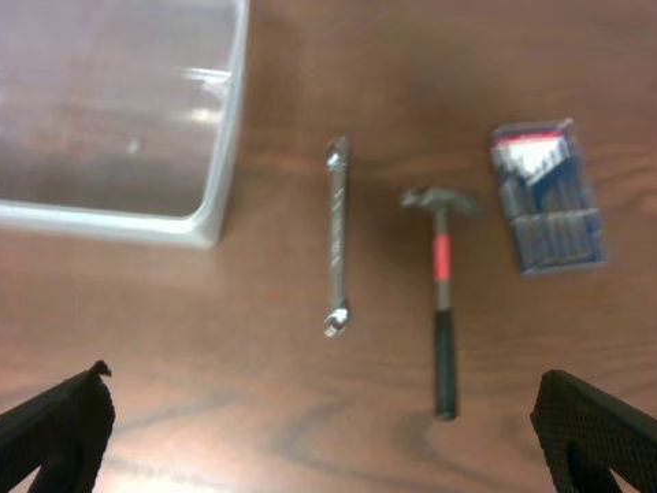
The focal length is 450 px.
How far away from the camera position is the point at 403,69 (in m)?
0.415

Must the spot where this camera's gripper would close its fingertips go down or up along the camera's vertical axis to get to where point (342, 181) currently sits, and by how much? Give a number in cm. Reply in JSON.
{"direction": "up", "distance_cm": 9.0}

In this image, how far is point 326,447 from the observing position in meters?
0.329

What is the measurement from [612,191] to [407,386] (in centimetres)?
25.6

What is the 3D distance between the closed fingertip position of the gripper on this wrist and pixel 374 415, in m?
0.262

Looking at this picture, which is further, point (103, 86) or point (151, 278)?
point (103, 86)

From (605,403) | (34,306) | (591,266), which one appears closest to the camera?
(605,403)

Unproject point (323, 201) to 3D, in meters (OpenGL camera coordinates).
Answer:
(-0.004, 0.038, -0.377)

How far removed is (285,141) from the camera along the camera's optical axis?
0.388 metres

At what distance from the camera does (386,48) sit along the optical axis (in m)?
0.420

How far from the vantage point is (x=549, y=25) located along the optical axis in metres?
0.440

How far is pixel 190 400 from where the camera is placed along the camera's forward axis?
33.0 cm

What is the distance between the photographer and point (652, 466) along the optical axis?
2.49 inches

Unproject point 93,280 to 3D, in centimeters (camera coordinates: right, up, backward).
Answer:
(-18.6, -2.7, -34.6)

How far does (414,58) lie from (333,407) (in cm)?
32.0

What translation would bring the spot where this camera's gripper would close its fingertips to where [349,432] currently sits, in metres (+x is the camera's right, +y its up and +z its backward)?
(0.018, -0.104, -0.238)

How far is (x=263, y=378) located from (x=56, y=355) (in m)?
0.158

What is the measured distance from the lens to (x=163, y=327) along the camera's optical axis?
34.1 cm

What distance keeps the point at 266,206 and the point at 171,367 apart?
0.148 metres

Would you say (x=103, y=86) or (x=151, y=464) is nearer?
(x=151, y=464)

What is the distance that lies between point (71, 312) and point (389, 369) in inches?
9.85

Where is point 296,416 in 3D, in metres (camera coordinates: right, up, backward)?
(-0.024, -0.128, -0.332)

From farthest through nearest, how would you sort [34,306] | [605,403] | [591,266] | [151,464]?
[591,266] → [34,306] → [151,464] → [605,403]

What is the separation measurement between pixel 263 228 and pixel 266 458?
0.176 m

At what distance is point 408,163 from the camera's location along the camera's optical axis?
1.284ft

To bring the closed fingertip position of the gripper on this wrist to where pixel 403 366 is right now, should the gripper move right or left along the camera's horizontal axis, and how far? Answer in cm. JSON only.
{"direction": "right", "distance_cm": 6.0}

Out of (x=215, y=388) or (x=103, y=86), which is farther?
(x=103, y=86)
